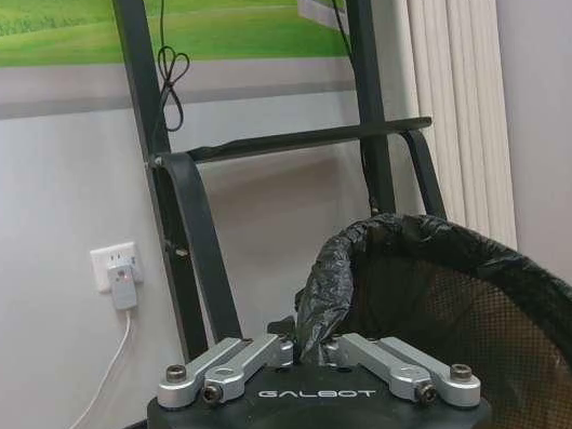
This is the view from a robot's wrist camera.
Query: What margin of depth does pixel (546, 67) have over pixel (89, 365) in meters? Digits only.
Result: 0.315
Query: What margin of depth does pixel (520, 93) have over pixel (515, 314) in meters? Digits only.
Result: 0.909
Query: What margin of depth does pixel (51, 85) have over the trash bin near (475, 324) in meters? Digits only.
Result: 0.475
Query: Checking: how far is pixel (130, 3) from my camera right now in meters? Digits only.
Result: 0.697
